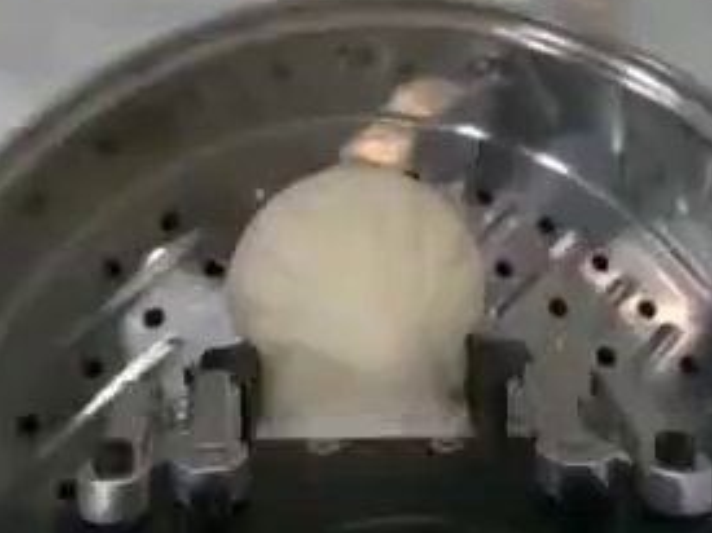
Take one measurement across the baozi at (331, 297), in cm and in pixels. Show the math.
Physical size ~ 5.9 cm
Edges: (229, 307), (481, 284)
Size in pixels = sqrt((481 - 229)**2 + (307 - 284)**2) = 253 px
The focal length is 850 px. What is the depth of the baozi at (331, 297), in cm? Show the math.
Depth = focal length * physical size / size in pixels = 850 * 5.9 / 253 = 19.8 cm
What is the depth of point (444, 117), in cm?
30.3
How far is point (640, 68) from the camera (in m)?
0.249
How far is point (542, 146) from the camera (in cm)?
30.3
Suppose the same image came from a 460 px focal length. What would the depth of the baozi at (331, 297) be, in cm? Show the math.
Depth = focal length * physical size / size in pixels = 460 * 5.9 / 253 = 10.7 cm
